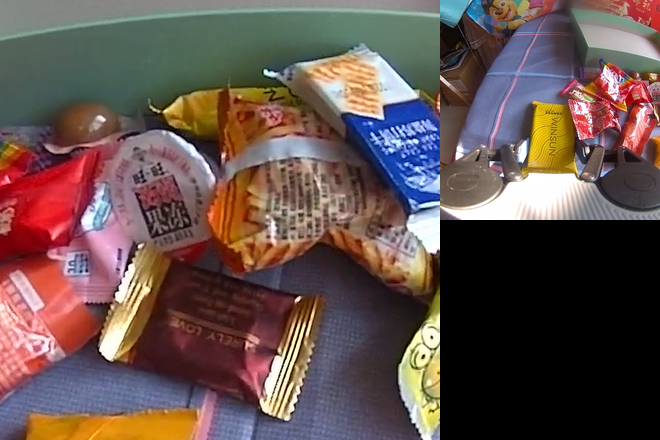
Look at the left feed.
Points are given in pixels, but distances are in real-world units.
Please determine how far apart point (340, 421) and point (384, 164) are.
roughly 3.4 inches
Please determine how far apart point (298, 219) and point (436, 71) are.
roughly 4.7 inches
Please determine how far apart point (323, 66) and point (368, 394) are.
roughly 4.7 inches
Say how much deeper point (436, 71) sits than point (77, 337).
roughly 1.6 inches
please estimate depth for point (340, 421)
roughly 7.3 inches
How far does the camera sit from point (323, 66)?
roughly 8.4 inches
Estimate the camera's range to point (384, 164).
roughly 7.3 inches
